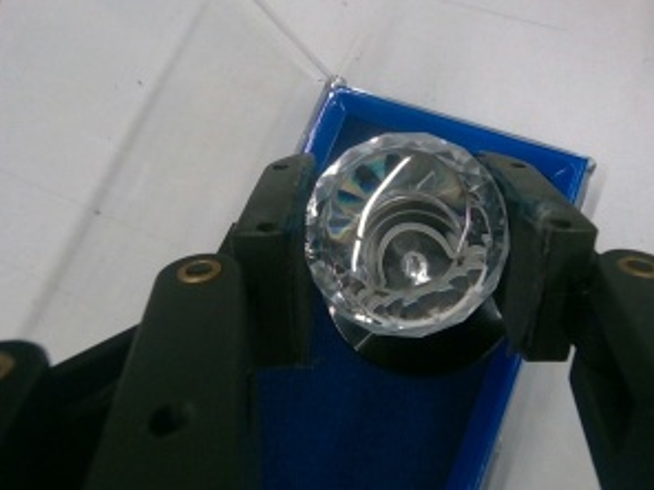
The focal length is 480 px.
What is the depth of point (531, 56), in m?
0.17
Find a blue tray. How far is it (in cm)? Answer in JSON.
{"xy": [365, 429], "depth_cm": 13.1}
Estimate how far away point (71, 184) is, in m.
0.18
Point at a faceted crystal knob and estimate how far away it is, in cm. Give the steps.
Pixel: (405, 210)
Edge pixels: (406, 135), (406, 336)
Apparent size = 336 - 135 = 201 px
Physical size ≈ 4.0 cm
Distance = focal length × physical size / apparent size = 480 × 4.0 / 201 = 9.6 cm
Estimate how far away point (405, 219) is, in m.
0.09
